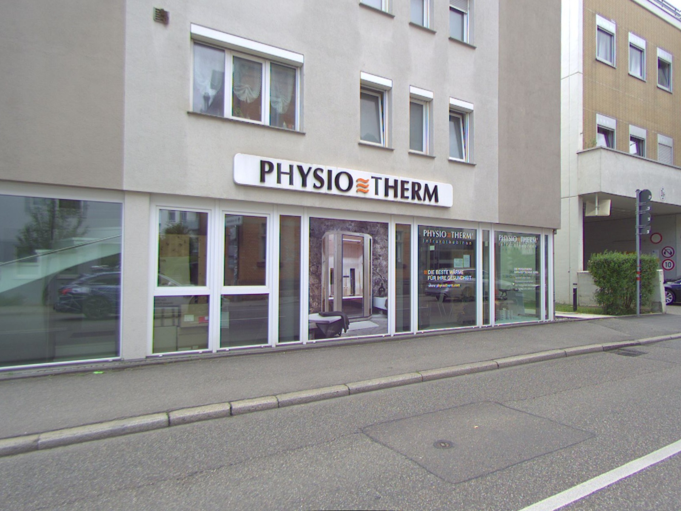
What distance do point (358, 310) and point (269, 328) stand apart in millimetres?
1914

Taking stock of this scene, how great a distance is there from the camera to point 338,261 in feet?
28.1

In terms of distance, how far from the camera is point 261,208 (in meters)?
7.75

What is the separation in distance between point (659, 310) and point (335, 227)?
37.6 ft

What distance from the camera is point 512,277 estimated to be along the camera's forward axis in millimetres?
11048

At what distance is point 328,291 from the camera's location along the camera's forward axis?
8.38 metres

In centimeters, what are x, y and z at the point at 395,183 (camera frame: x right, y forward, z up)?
(116, 881, 146)

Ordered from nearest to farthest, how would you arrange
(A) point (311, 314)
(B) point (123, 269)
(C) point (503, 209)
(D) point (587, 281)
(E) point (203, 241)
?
1. (B) point (123, 269)
2. (E) point (203, 241)
3. (A) point (311, 314)
4. (C) point (503, 209)
5. (D) point (587, 281)

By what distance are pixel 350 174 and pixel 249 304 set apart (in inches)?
189

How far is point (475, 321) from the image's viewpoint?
1028 cm

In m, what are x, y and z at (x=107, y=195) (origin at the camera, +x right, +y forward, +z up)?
(-3.59, 6.59, 0.89)

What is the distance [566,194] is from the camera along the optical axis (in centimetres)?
1625

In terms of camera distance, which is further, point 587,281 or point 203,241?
point 587,281

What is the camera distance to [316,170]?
7.96m

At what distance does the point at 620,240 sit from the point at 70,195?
82.8 feet

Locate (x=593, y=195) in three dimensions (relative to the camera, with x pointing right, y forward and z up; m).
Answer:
(9.55, 15.52, 2.19)

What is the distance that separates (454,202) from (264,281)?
15.9ft

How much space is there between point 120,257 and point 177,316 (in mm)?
1284

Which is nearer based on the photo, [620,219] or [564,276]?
[564,276]

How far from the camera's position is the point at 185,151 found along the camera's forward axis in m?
6.91

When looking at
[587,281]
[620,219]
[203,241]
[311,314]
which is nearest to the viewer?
[203,241]

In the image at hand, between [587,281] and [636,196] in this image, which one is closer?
[636,196]

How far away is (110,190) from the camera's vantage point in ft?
21.7
